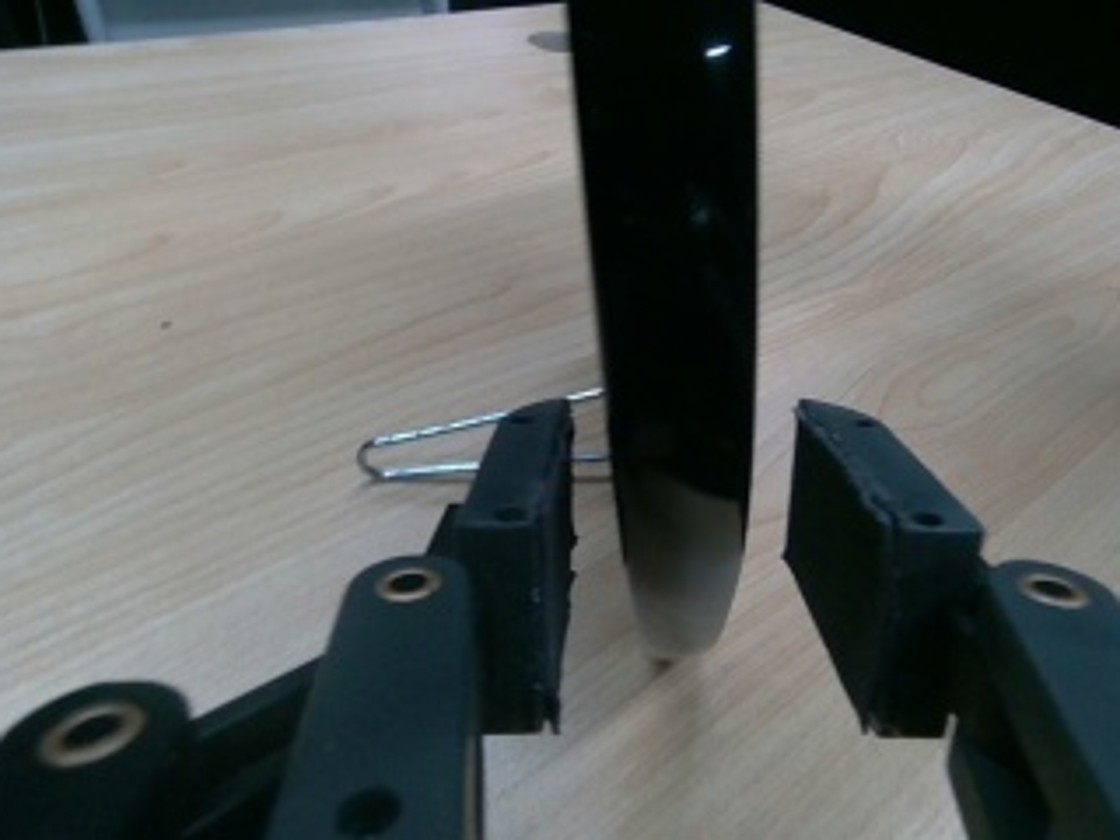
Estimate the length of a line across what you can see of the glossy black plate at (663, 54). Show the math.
Real size ≈ 1.6 cm
Edges: (600, 328), (754, 328)
Apparent size = 754 − 600 = 154 px
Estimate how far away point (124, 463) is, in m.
0.198
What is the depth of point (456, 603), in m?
0.068
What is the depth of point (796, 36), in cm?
59.8
